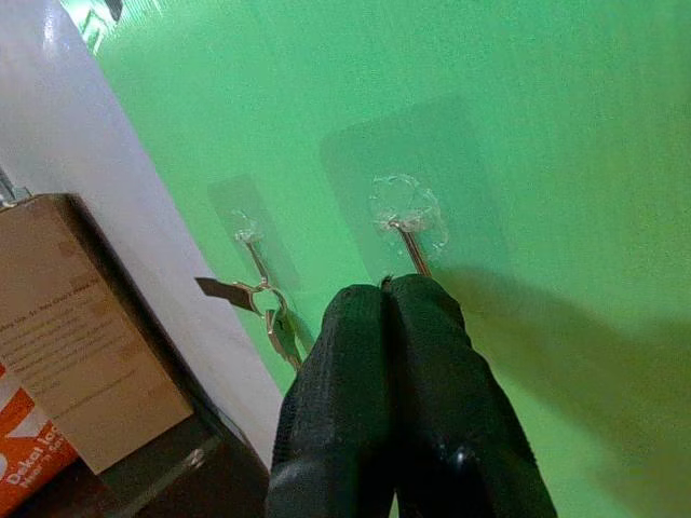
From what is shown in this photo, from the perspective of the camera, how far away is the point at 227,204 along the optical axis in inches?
7.67

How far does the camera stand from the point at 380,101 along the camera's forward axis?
0.097 m

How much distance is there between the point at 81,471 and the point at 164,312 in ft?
1.102

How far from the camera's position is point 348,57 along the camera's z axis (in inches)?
3.82

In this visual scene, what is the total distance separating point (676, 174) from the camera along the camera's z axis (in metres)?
0.063

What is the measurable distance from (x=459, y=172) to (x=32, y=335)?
0.674 meters

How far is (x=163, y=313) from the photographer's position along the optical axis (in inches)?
22.39

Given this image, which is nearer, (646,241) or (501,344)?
(646,241)

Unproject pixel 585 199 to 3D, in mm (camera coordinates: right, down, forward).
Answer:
(41, -10, 74)

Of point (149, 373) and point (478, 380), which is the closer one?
point (478, 380)

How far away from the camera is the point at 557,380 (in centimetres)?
9.9

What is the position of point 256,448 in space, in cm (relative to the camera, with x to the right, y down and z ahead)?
(-12.2, 26.7, 59.9)

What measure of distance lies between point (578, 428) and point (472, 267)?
4.5cm

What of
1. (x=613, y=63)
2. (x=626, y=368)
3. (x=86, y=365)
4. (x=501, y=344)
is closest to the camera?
(x=613, y=63)

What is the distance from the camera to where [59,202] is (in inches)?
23.77

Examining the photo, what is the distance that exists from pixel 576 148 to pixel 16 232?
2.212 ft

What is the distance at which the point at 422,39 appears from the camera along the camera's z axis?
81mm
